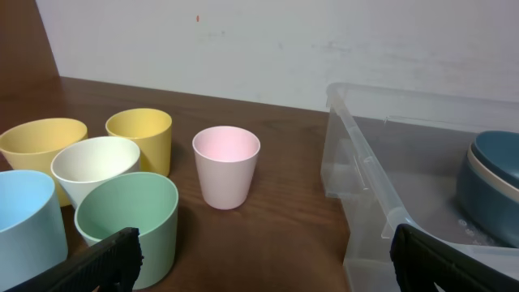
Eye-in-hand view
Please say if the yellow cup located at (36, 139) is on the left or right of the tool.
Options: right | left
left
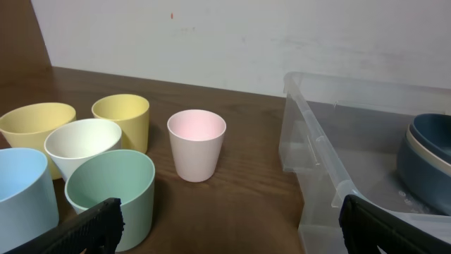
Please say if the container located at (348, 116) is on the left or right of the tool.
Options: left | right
right
